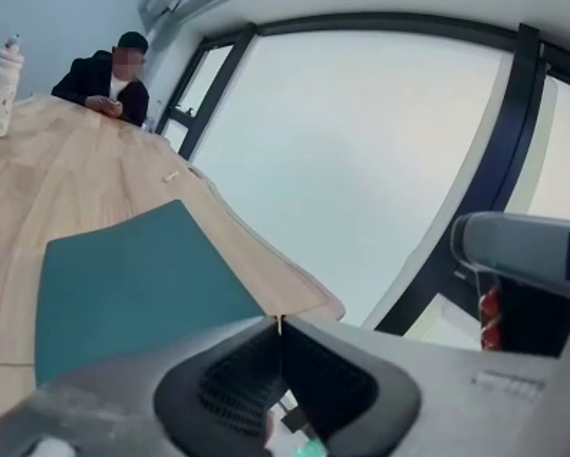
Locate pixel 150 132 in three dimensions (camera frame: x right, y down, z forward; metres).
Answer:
(-0.758, -0.525, 1.009)

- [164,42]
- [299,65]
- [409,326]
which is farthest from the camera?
[164,42]

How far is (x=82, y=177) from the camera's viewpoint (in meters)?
0.295

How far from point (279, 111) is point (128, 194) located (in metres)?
0.915

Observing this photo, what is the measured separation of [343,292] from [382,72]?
34.36 inches

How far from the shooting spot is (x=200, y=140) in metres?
1.447

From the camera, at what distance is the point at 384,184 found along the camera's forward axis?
2.291ft

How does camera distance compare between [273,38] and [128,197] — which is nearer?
[128,197]

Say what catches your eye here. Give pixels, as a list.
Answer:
- notebook [131,283]

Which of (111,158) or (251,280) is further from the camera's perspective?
(111,158)

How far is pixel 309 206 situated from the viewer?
0.873 m

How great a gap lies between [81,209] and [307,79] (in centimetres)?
108.7

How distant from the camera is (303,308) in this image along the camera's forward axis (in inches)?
13.66

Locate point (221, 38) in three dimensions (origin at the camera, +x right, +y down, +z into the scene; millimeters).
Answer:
(-545, -1674, 1438)

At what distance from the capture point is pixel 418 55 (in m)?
0.619

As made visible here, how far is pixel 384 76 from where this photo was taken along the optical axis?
70.7 cm

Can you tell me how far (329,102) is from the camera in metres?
0.851

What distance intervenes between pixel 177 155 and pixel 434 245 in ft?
3.292
